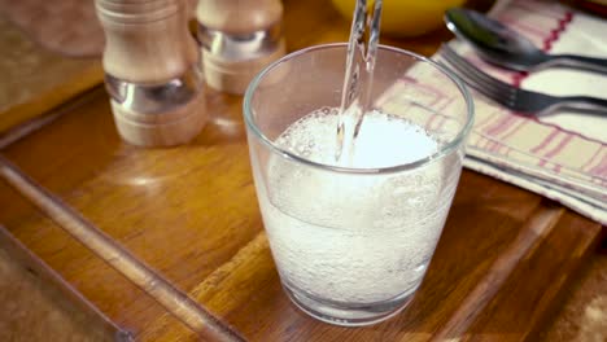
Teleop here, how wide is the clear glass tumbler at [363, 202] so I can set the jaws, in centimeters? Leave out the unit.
7.9
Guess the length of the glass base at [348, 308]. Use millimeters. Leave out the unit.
48
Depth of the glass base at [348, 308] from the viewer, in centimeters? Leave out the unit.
45.9
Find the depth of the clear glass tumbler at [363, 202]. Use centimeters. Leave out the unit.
42.2
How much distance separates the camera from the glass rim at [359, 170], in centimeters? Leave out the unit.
40.7
